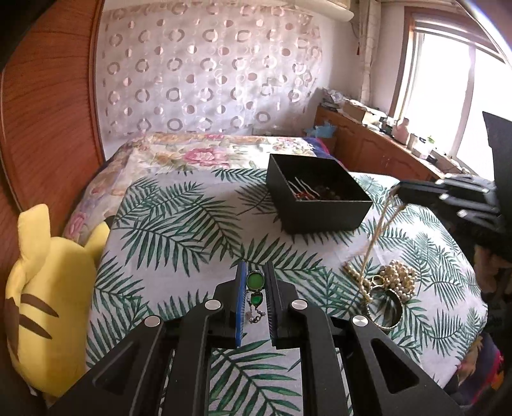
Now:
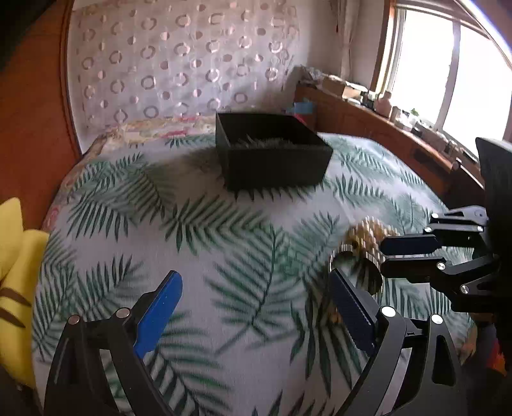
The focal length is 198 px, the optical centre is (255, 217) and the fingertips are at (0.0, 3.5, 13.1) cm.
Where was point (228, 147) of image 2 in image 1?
[292, 197]
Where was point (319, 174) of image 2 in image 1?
[358, 221]
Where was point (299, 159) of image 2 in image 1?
[345, 209]
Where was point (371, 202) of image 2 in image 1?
[396, 243]
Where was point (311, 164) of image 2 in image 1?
[354, 213]
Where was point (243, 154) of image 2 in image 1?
[303, 205]
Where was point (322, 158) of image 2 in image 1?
[363, 209]
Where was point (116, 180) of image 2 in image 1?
[172, 209]
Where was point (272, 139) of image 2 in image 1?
[321, 187]
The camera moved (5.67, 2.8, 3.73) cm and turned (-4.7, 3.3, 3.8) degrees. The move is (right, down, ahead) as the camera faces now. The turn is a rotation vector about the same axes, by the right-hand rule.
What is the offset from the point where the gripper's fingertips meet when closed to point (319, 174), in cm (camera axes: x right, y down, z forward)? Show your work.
In image 1: (358, 221)
Lens distortion: too large to triangulate
Depth ≈ 23.7 cm
Right of the camera ≈ 8.0 cm
Down from the camera ≈ -5.5 cm
From the fingertips = (right, down, depth) − fingertips = (8.0, -5.5, 23.7) − (0.0, 3.5, 13.1) = (8.0, -9.0, 10.6) cm
Would closing now pinch that exact spot? no
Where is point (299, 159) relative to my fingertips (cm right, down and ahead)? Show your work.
In image 1: (345, 209)
Lens distortion: too large to triangulate
Depth ≈ 21.2 cm
Right of the camera ≈ 4.9 cm
Down from the camera ≈ -6.6 cm
From the fingertips = (right, down, depth) − fingertips = (4.9, -6.6, 21.2) − (0.0, 3.5, 13.1) = (4.9, -10.1, 8.1) cm
Would closing now pinch that exact spot? no
